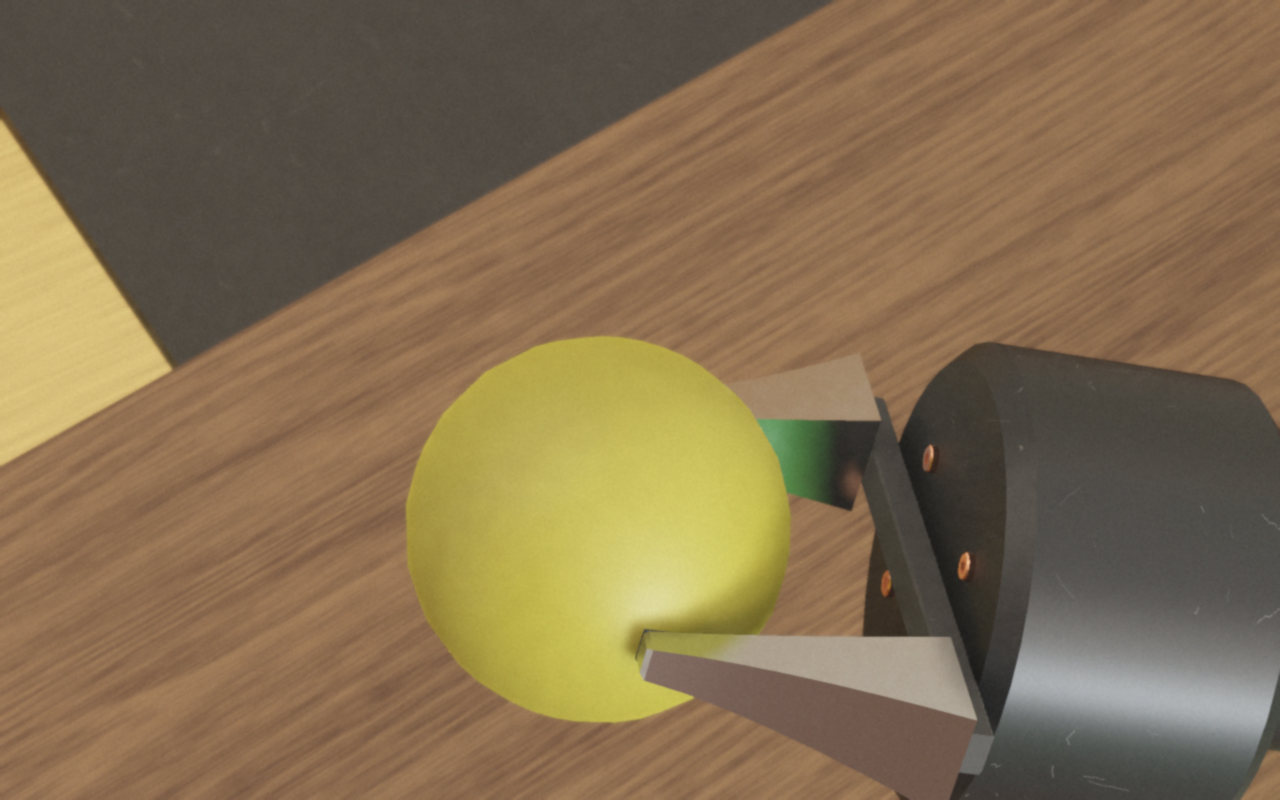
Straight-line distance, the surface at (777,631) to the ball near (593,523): 34cm.
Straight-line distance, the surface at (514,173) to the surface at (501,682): 152cm.
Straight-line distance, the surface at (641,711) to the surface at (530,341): 34cm.
